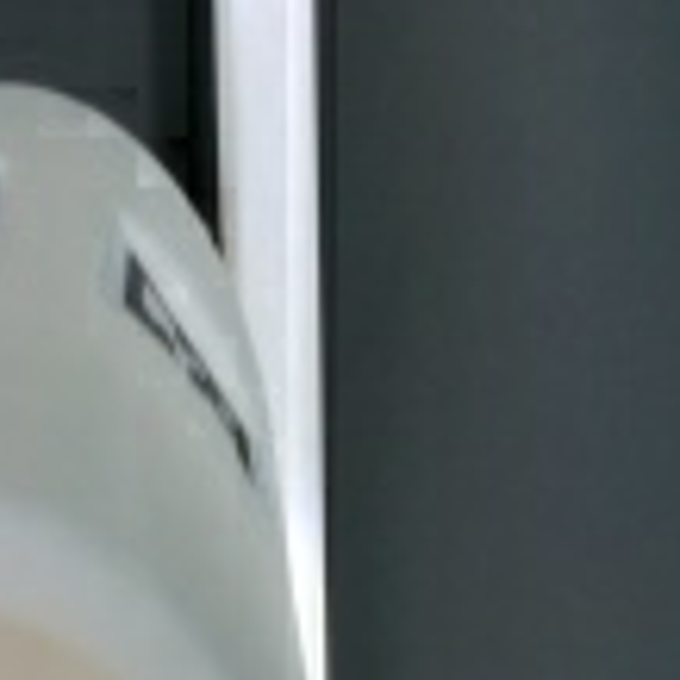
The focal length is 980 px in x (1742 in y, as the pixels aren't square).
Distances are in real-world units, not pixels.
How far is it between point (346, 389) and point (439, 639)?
51mm

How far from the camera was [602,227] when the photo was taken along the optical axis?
30.4cm

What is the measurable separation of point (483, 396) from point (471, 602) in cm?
3.5

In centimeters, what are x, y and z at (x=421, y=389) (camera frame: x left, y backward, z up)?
(-2.3, -28.9, -0.8)

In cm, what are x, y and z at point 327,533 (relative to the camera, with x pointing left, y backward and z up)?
(0.4, -28.2, -3.1)

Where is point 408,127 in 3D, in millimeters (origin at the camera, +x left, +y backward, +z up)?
(-19, -287, 34)

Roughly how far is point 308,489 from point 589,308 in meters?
0.102

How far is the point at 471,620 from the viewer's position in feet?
0.968

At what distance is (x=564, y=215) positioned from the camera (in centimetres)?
30.1

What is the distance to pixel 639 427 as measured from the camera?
309mm

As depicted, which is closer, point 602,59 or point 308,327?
point 308,327

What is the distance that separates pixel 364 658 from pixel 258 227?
8.5 centimetres

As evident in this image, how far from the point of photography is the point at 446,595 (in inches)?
11.53

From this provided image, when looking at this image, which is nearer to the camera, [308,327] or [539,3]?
[308,327]

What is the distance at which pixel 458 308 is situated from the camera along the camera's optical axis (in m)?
0.292

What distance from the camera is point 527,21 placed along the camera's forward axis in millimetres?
296

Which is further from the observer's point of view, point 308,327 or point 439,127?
point 439,127

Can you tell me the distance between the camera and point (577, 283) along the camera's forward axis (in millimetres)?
302

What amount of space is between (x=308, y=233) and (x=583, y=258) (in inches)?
3.84

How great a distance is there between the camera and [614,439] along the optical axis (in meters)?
0.307
